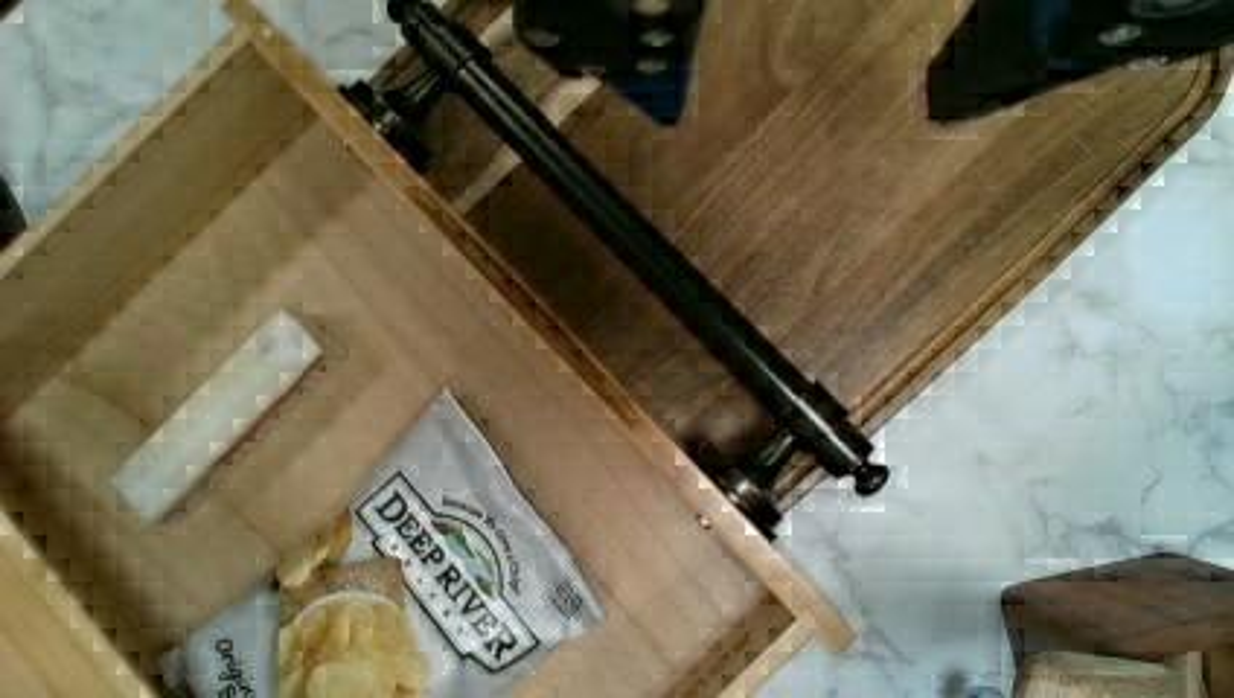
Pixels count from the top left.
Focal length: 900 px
### Once the image is turned upside down by a half-turn rotation, is the small pale block seen at column 219, row 417 on the left or right of the black bar handle? Answer in JSON.
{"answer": "right"}

### With y measured upward from the image's bottom edge, which of the black bar handle or the small pale block seen at column 219, row 417 comes first when sorting by y descending? Answer in JSON.
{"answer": "the black bar handle"}

### To shift a zoomed-in viewing window from the small pale block seen at column 219, row 417 over to the black bar handle, would the window move left or right? Answer in JSON.
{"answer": "right"}

